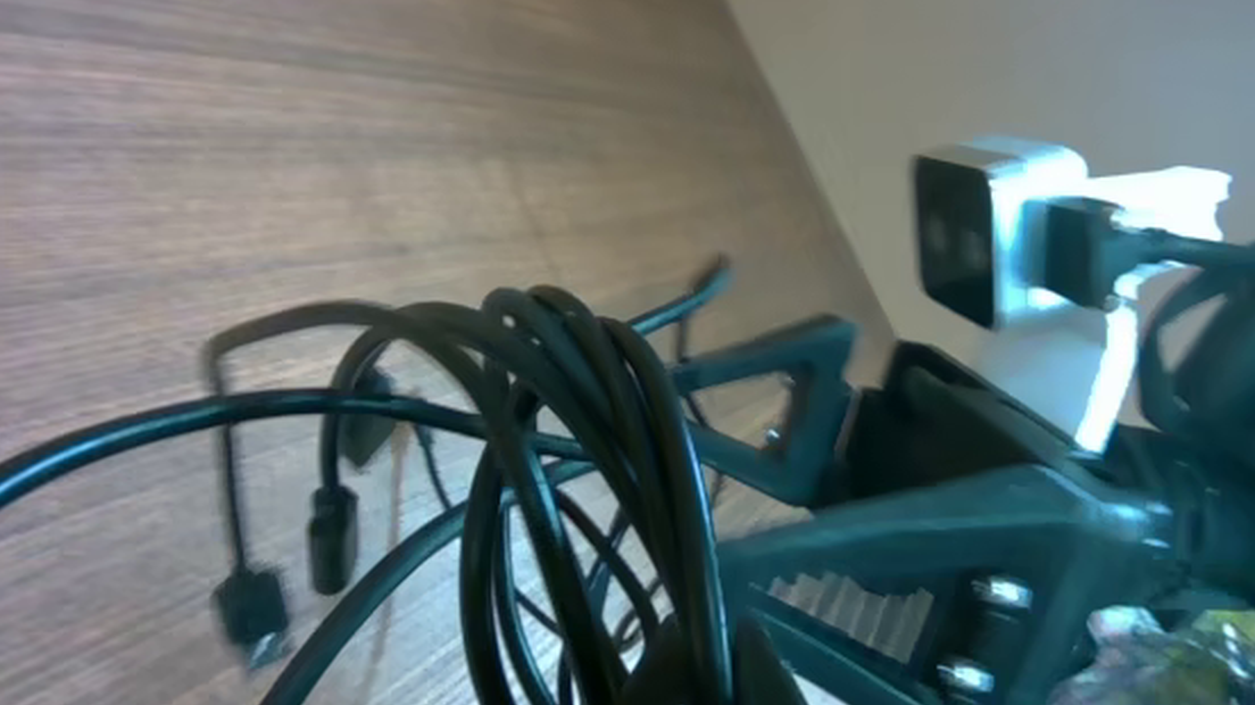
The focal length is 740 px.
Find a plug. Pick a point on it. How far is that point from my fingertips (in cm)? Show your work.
Where the fingertips would meet: pixel (712, 649), depth ≈ 9.5 cm
Plug: pixel (251, 606), depth ≈ 25.1 cm
Forward = object depth - fingertip depth = 25.1 - 9.5 = 15.6 cm
Right of the fingertips ≈ -16.0 cm
Down from the fingertips ≈ 4.1 cm
Total distance = sqrt(forward^2 + right^2 + down^2) = sqrt(15.6^2 + (-16.0)^2 + 4.1^2) = 22.7 cm
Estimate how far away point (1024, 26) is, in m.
0.699
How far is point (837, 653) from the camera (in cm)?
14.7
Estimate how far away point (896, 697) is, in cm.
15.0
